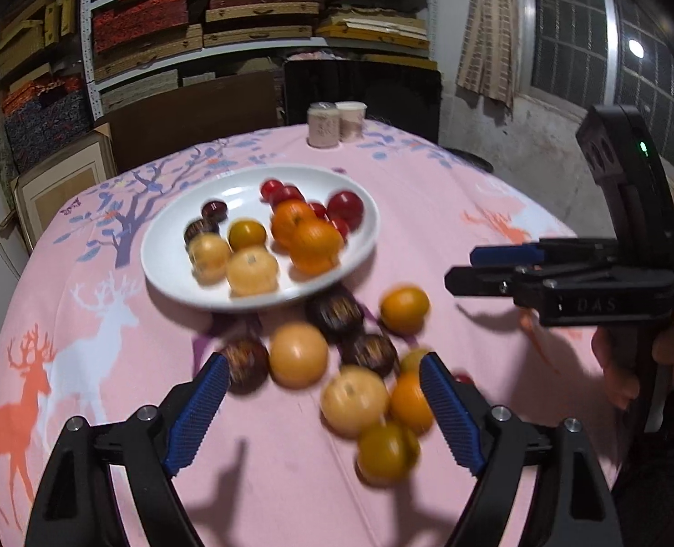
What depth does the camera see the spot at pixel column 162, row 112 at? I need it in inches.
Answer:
I'd estimate 37.2 in.
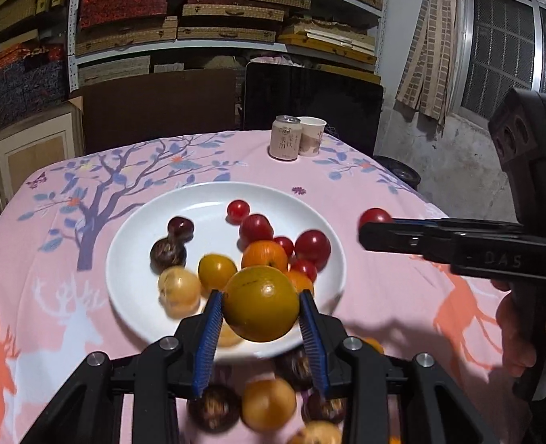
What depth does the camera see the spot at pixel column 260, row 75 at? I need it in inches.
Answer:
I'd estimate 44.6 in.
